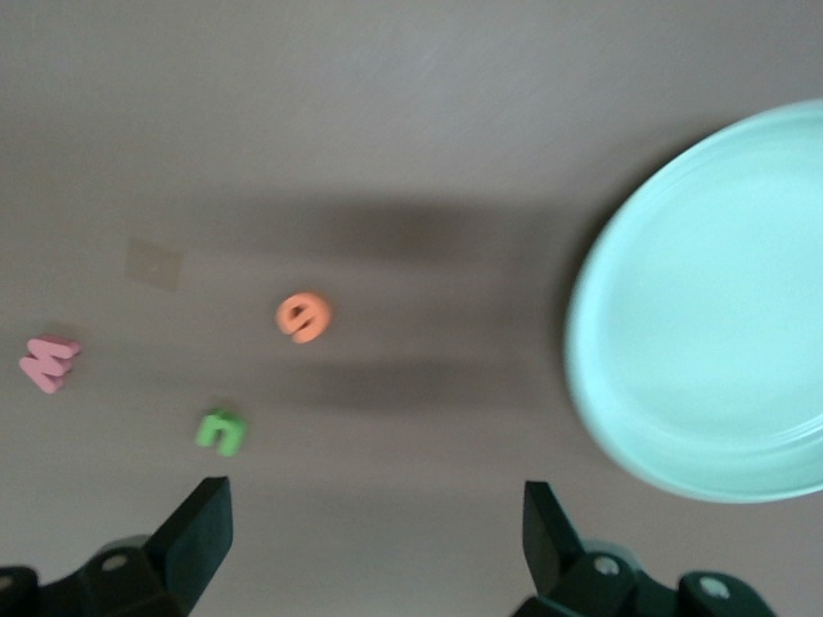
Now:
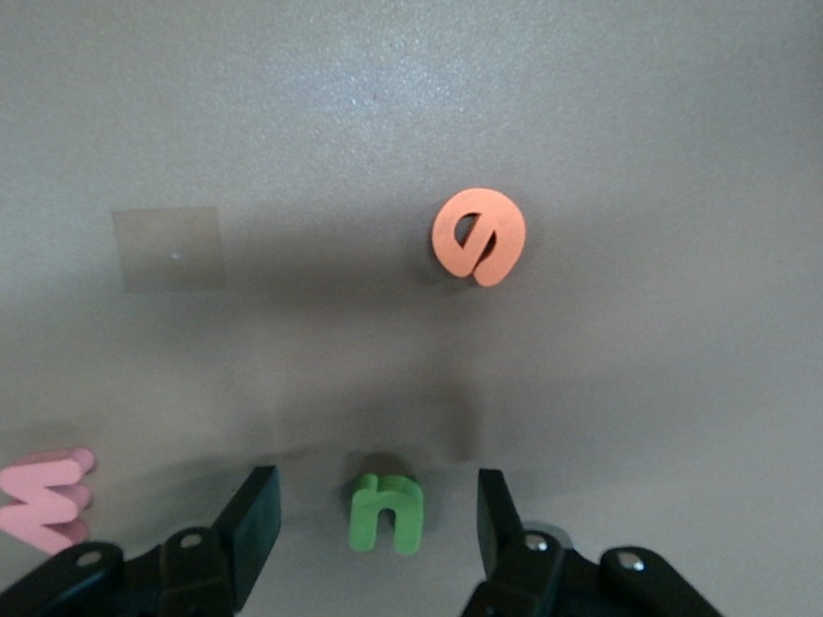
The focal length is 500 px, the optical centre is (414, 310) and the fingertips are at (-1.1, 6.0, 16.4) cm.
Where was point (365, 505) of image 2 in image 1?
[210, 423]
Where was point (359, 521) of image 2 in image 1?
[204, 430]
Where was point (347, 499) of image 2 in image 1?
[201, 416]
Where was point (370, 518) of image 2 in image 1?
[211, 431]
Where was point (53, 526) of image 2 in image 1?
[48, 375]
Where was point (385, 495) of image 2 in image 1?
[223, 422]
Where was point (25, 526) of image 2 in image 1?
[33, 370]
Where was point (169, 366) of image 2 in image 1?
[133, 318]
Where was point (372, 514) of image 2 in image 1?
[212, 429]
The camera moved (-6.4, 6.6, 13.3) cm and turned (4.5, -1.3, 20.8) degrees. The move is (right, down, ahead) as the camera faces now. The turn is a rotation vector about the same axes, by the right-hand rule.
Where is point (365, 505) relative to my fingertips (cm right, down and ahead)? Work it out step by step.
Match in image 1: (210, 423)
Lens distortion: small
Corrected for the turn = (210, 423) rotated by (-4.5, 1.3, -20.8) degrees = (279, 528)
Disparity in x = 279 − 365 = -86 px
Pixels from centre = 279 − 414 = -135 px
Depth = (focal length × move right − pixels from centre × move ahead) / disparity = (500 × (-6.4) − (-135) × 13.3) / (-86) = (-3200 − (-1795.5)) / (-86) = -1404.5 / (-86) = 16.3 cm
Right of the camera = (x − centre x) × depth / focal length = (365 − 414) × 16.3 / 500 = -1.6 cm
Down from the camera = (y − centre y) × depth / focal length = (505 − 310) × 16.3 / 500 = 6.4 cm
Offset = (right, down, depth) − fingertips = (-1.6, 6.4, 16.3) − (-1.1, 6.0, 16.4) = (-0.5, 0.4, -0.1) cm
Is that point where the fingertips would close? yes
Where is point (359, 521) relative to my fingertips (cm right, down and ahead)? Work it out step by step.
Match in image 1: (204, 430)
Lens distortion: small
Corrected for the turn = (204, 430) rotated by (-4.5, 1.3, -20.8) degrees = (276, 537)
Disparity in x = 276 − 359 = -83 px
Pixels from centre = 276 − 414 = -138 px
Depth = (focal length × move right − pixels from centre × move ahead) / disparity = (500 × (-6.4) − (-138) × 13.3) / (-83) = (-3200 − (-1835.4)) / (-83) = -1364.6 / (-83) = 16.4 cm
Right of the camera = (x − centre x) × depth / focal length = (359 − 414) × 16.4 / 500 = -1.8 cm
Down from the camera = (y − centre y) × depth / focal length = (521 − 310) × 16.4 / 500 = 6.9 cm
Offset = (right, down, depth) − fingertips = (-1.8, 6.9, 16.4) − (-1.1, 6.0, 16.4) = (-0.7, 0.9, 0.0) cm
Is that point where the fingertips would close? yes
